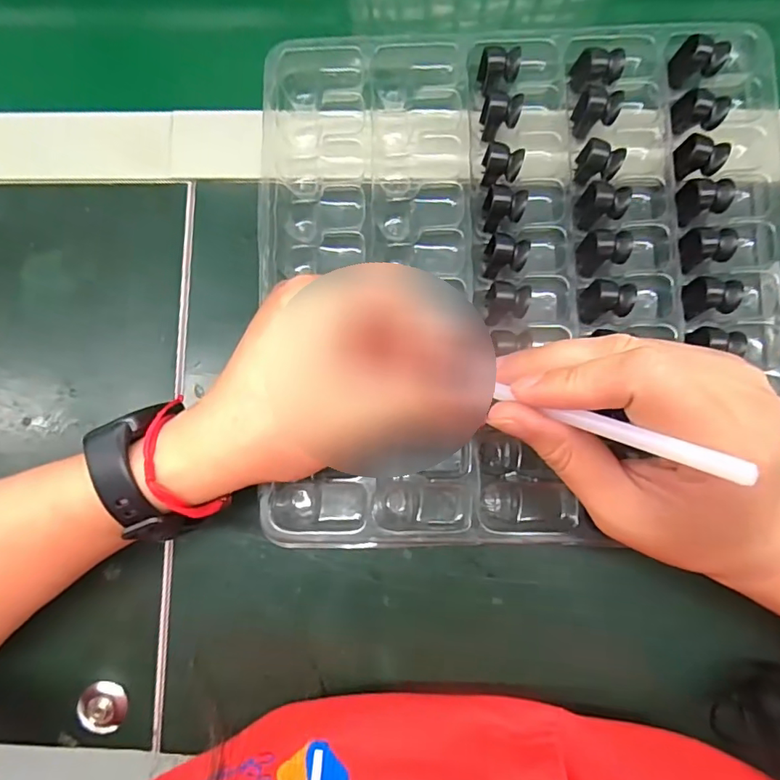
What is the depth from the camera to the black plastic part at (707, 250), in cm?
25.6
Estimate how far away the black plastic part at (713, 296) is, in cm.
25.3
